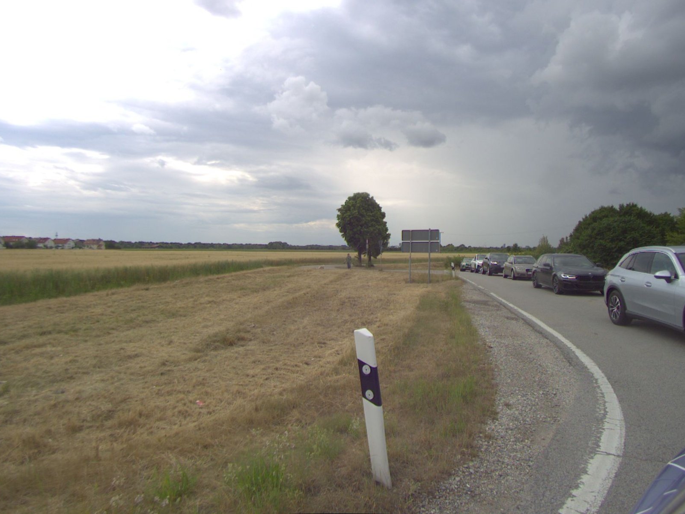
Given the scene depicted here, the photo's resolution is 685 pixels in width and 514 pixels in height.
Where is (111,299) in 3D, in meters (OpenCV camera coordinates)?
(-7.21, 1.27, 13.21)

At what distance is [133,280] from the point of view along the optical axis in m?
20.6

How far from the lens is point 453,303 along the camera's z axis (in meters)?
12.6

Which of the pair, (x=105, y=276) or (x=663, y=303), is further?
(x=105, y=276)

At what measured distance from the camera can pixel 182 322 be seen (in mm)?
9558

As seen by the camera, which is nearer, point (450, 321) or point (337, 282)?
point (450, 321)

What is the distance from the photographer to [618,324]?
29.2 ft

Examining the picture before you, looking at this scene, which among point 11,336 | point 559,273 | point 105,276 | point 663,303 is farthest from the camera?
point 105,276

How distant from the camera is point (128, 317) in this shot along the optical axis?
10110 millimetres

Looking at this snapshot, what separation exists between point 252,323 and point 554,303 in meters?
8.95

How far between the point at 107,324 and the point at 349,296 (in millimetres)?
7786

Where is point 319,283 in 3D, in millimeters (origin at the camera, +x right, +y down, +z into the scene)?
(-1181, 1293, 21790)

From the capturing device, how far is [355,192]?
48688mm

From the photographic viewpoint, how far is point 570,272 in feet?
50.2

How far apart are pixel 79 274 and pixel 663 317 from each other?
60.6ft

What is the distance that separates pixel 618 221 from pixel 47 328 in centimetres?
5112

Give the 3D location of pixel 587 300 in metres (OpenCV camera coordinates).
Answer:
(7.48, 1.26, 13.07)

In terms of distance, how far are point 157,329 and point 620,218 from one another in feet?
165

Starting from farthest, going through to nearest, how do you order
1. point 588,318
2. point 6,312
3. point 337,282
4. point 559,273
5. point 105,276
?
point 337,282 > point 105,276 > point 559,273 > point 6,312 > point 588,318

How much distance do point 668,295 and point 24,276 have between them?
57.8ft

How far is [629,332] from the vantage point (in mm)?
8015

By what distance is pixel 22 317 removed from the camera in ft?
32.5

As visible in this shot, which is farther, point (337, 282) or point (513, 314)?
point (337, 282)
